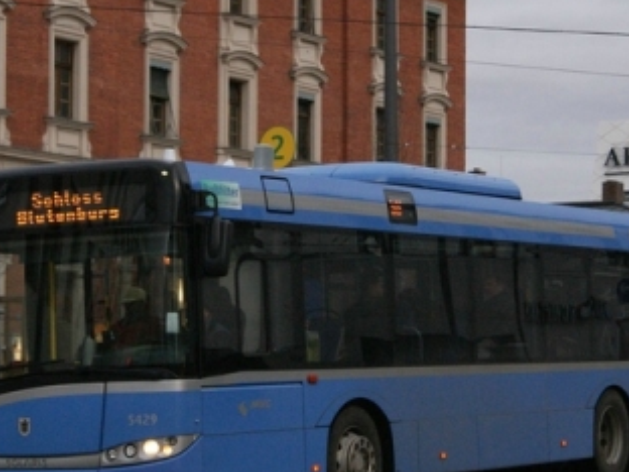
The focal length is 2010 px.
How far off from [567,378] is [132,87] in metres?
26.7

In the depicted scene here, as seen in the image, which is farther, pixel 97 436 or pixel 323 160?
pixel 323 160

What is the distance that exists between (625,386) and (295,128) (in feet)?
100

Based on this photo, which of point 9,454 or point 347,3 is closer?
point 9,454

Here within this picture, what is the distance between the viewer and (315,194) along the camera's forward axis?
55.2ft

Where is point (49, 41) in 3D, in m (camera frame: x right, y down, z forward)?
(-5.70, -4.19, 43.26)

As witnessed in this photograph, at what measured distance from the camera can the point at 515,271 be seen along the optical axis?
19.7 metres

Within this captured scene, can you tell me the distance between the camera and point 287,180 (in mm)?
16508

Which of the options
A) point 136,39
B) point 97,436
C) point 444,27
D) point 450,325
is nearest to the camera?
point 97,436

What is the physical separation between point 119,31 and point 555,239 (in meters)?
26.2

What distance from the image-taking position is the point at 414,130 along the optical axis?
2183 inches

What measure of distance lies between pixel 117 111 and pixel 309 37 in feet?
26.9

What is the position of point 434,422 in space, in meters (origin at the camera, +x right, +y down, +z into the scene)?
(1.08, 1.67, 18.02)

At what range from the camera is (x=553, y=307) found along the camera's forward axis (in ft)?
67.0

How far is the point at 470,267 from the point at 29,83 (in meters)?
25.2

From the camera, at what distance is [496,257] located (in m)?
19.4

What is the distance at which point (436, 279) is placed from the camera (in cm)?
1832

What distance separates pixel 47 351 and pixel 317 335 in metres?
2.46

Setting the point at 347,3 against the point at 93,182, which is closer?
the point at 93,182

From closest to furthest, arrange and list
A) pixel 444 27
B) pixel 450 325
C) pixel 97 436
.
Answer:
pixel 97 436, pixel 450 325, pixel 444 27

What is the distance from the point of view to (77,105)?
4424 cm

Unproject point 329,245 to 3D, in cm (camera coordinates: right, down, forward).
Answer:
(13, 8, 1684)

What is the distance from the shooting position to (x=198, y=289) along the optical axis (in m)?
15.1
